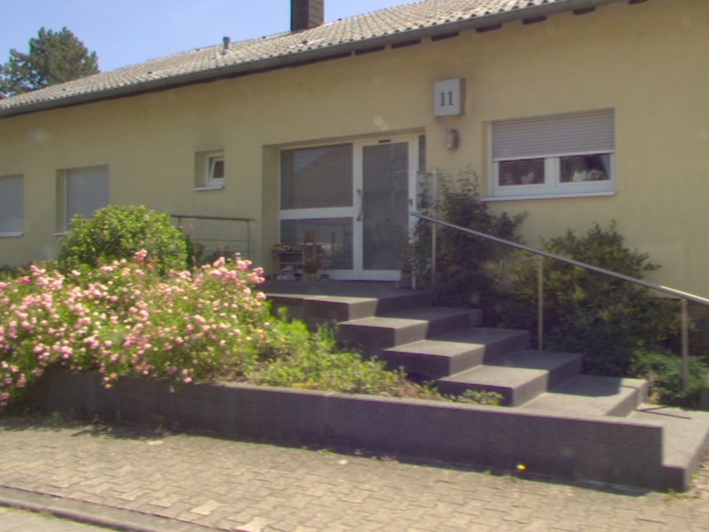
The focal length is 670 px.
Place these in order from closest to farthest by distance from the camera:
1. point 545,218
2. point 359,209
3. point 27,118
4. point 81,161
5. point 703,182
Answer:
point 703,182, point 545,218, point 359,209, point 81,161, point 27,118

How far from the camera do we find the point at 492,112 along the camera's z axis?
8167mm

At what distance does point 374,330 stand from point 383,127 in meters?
4.09

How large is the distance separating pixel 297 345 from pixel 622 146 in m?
4.18

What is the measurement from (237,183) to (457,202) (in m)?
4.56

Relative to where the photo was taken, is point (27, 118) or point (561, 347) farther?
point (27, 118)

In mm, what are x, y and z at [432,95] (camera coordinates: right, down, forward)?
(1034, -2178, 8751)

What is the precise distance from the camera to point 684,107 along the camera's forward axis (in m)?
6.82

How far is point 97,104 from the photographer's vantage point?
517 inches

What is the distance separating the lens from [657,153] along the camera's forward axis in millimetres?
6984

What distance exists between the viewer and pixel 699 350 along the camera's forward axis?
6851 millimetres

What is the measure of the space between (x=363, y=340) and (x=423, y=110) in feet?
13.0

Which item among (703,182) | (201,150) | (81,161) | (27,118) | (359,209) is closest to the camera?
(703,182)

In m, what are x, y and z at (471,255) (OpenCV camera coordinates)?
(1.47, -0.12, 8.25)

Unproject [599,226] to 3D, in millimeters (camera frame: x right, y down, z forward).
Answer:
(2799, -428, 7314)

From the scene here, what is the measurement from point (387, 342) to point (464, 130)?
12.0 ft

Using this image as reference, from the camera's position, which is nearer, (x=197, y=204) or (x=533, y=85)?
(x=533, y=85)

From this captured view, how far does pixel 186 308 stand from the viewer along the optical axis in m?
6.37

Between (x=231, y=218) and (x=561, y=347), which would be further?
(x=231, y=218)

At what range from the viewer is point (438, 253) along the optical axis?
26.9 feet

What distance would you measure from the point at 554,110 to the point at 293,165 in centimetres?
463

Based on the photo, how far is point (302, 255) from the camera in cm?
1055

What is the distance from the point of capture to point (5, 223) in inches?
603
